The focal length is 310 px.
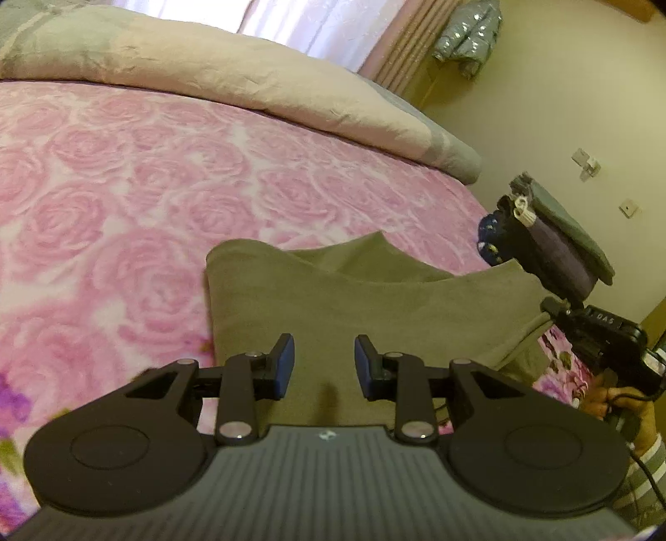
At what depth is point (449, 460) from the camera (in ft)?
0.159

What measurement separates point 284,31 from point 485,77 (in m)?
1.299

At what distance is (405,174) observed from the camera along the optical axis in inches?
29.48

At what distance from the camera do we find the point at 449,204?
2.425 ft

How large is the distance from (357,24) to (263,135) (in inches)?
58.46

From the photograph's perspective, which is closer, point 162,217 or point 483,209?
point 162,217

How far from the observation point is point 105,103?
1.149ft

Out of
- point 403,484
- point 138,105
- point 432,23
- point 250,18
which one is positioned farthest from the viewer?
point 432,23

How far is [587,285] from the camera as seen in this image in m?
0.492

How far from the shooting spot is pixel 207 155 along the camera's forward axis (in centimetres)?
37.5

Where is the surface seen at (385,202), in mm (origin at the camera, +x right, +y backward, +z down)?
(102, -532, -110)

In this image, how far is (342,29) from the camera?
1.389 m

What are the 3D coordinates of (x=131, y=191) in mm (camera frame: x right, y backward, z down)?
(-196, -262, -75)

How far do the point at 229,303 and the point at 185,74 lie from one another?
49.4 centimetres

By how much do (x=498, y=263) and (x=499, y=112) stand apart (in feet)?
4.955

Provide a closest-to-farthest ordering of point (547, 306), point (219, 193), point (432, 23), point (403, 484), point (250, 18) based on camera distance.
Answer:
1. point (403, 484)
2. point (547, 306)
3. point (219, 193)
4. point (250, 18)
5. point (432, 23)

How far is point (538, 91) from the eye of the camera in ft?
4.234

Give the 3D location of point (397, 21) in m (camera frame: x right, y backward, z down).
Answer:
(0.424, -1.394, -1.462)

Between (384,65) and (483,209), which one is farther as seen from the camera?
(384,65)

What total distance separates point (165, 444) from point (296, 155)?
0.505m

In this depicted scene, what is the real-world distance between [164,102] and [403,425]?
574 mm

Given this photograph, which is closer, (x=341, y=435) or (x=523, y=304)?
(x=341, y=435)

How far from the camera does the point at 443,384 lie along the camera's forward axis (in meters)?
0.089
